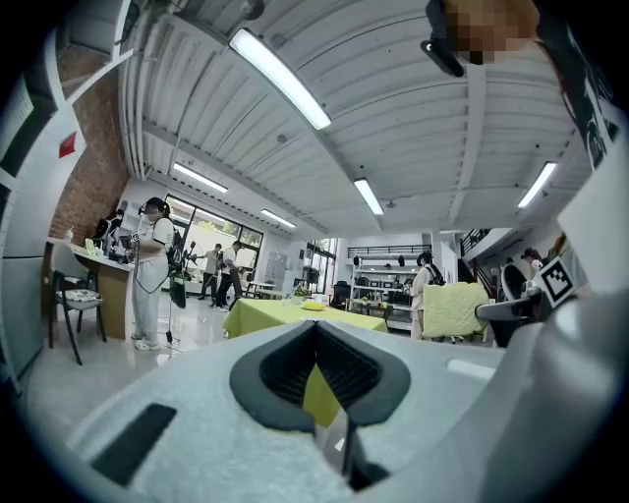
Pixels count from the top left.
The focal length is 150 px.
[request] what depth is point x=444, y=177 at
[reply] Around 191cm.
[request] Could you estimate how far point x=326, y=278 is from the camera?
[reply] Around 541cm.
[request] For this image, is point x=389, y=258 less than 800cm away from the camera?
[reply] Yes.
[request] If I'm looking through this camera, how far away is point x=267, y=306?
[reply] Around 88cm.
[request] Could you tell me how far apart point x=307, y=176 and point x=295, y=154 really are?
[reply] Around 54cm.
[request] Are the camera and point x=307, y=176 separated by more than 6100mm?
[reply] No.
